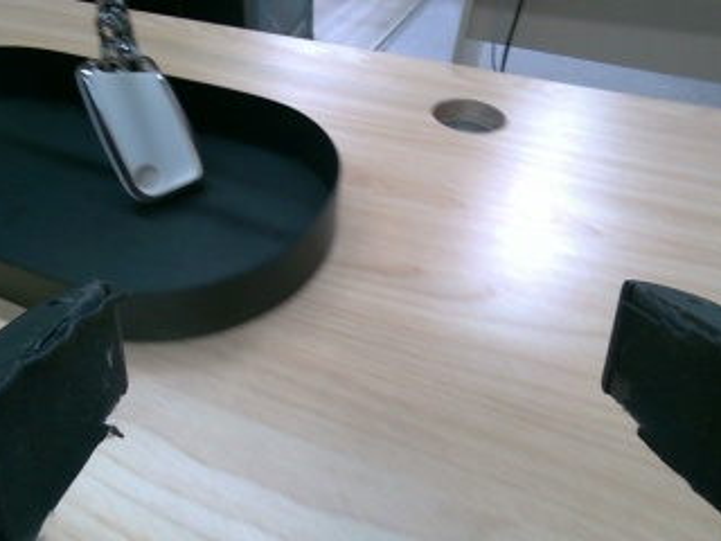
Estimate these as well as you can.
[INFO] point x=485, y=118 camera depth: 34 cm
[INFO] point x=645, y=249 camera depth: 25 cm
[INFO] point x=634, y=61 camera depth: 123 cm
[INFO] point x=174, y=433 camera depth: 16 cm
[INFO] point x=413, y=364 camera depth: 19 cm
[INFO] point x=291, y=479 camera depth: 15 cm
